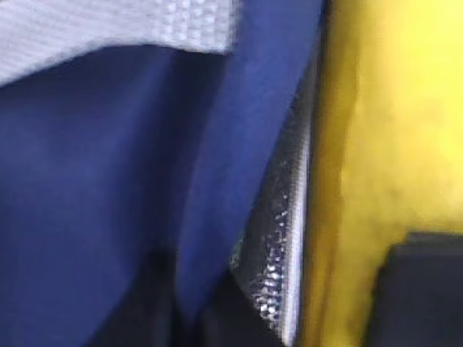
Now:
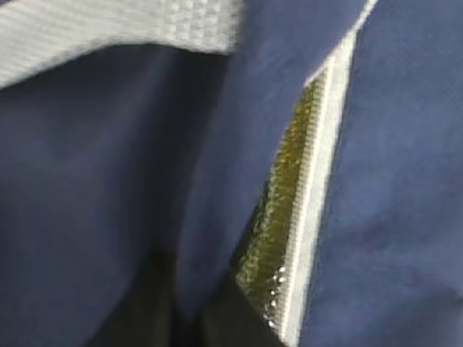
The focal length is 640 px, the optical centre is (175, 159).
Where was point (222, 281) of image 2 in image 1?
on the gripper
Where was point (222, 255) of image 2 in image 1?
moved
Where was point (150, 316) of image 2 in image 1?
on the gripper
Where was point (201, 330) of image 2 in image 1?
on the gripper
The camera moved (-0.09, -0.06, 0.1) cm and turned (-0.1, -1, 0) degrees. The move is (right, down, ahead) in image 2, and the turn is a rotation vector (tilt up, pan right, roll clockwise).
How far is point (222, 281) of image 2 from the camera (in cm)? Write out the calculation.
Match in image 1: it moves with the camera, so can't triangulate
Estimated depth: about 10.4 cm
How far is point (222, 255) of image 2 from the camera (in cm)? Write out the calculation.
Match in image 1: it moved, so can't triangulate
Estimated depth: about 10.0 cm
